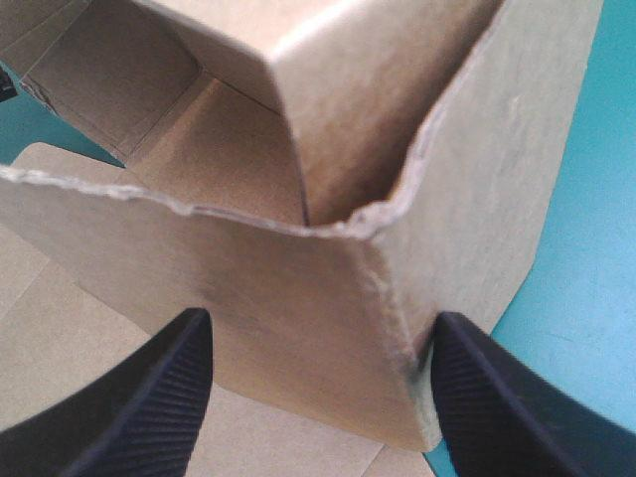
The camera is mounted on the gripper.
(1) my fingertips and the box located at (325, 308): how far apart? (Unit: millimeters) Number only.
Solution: 27
